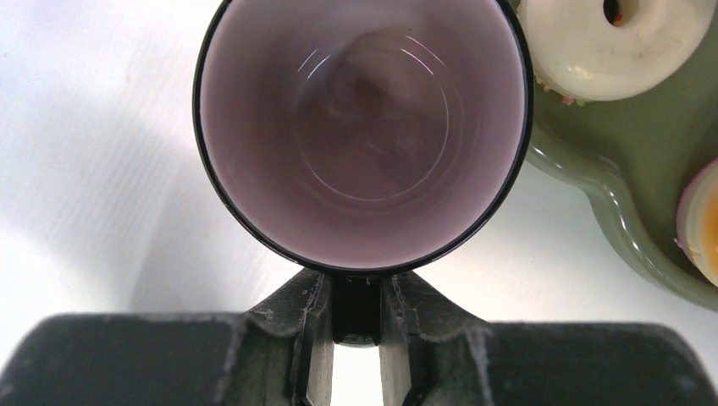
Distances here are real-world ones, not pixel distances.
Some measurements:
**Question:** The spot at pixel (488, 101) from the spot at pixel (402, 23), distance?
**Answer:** Looks like 0.037 meters.

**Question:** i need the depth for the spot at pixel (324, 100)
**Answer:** I'd estimate 0.134 meters.

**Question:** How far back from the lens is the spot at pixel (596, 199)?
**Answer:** 0.174 meters.

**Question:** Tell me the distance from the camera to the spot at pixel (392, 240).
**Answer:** Its depth is about 0.106 meters.

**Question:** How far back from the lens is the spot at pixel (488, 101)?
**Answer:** Roughly 0.105 meters from the viewpoint.

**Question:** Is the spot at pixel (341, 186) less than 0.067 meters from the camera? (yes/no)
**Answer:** No.

